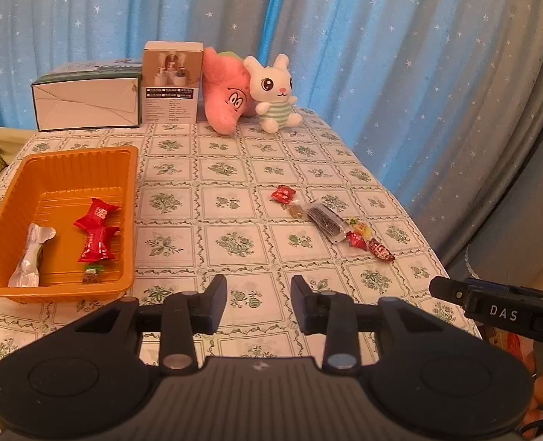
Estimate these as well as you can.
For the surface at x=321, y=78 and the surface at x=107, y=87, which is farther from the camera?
The surface at x=321, y=78

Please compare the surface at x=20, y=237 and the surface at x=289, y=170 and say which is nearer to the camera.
The surface at x=20, y=237

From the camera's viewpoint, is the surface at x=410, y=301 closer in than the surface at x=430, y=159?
Yes

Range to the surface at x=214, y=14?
66.8 cm

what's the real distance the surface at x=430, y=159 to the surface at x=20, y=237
135.6 cm

